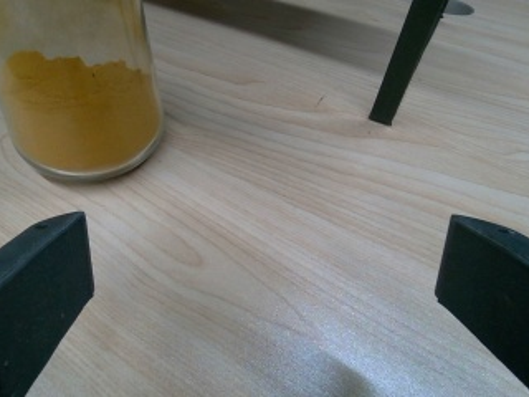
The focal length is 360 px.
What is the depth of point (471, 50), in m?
0.231
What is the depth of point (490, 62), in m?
0.221
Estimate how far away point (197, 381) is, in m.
0.094
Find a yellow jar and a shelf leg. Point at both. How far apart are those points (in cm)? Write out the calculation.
Yellow jar: at (75, 91), depth ≈ 11.1 cm
Shelf leg: at (405, 63), depth ≈ 15.4 cm
Offset across the image ≈ 12.6 cm
Depth offset = 15.4 - 11.1 = 4.3 cm
Total distance = √(offset across the image² + depth offset²) = √(12.6² + 4.3²) = 13.3 cm
